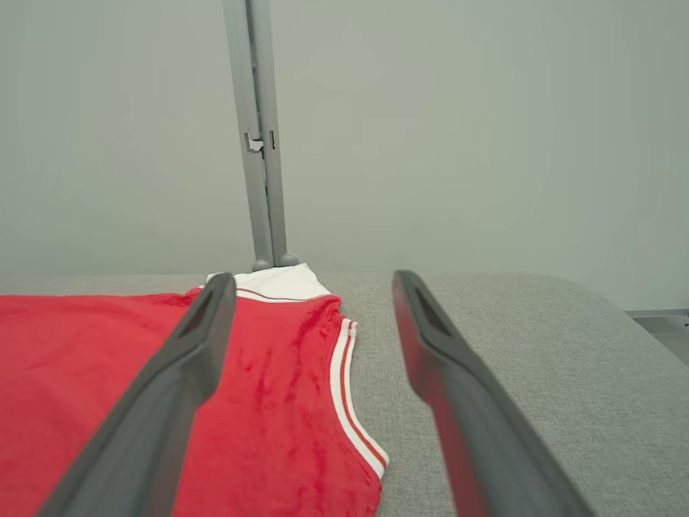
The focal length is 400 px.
> Depth-wise, the spot at pixel (87, 360) or the spot at pixel (246, 457): which comes first?
Options: the spot at pixel (246, 457) | the spot at pixel (87, 360)
the spot at pixel (246, 457)
> Has the spot at pixel (512, 151) got more than 100 cm of space between it and the camera?
Options: Yes | No
No
> Tell me the distance from the camera to the spot at pixel (593, 341).
Options: 38.8 cm | 57.5 cm
38.8 cm
> Compute the depth of the spot at pixel (46, 120) in camera coordinates.
Options: 137.1 cm | 66.2 cm | 32.0 cm
66.2 cm
> At what distance from the camera does the spot at pixel (166, 267) appear?
Options: 40.8 cm | 80.6 cm | 159.0 cm
80.6 cm
